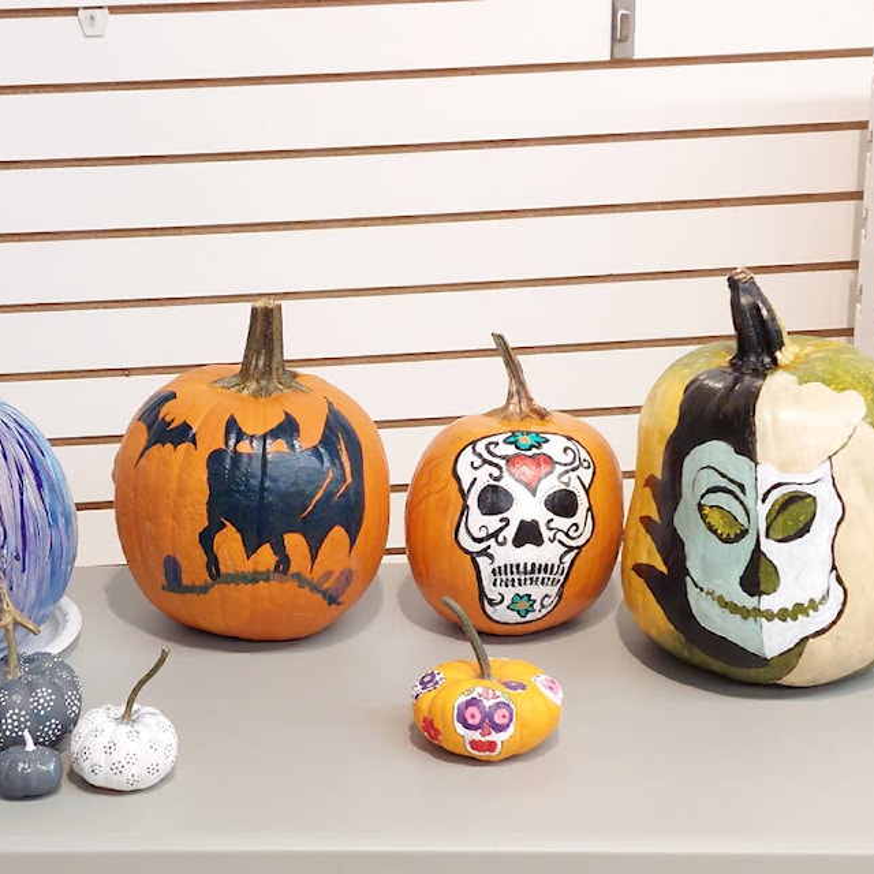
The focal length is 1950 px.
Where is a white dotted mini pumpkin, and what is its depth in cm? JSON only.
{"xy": [124, 743], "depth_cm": 148.0}
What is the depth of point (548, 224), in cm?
199.4
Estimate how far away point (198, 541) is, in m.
1.670
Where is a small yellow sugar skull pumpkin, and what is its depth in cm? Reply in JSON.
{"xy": [485, 702], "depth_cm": 150.4}
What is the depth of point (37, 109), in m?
1.935
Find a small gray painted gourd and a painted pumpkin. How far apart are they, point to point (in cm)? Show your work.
Small gray painted gourd: pixel (14, 694), depth ≈ 152.6 cm
Painted pumpkin: pixel (253, 495), depth ≈ 164.9 cm
Gap in the image plane ≈ 24.1 cm
Depth gap = 164.9 − 152.6 = 12.3 cm
Distance = √(gap in the image plane² + depth gap²) = √(24.1² + 12.3²) = 27.1 cm
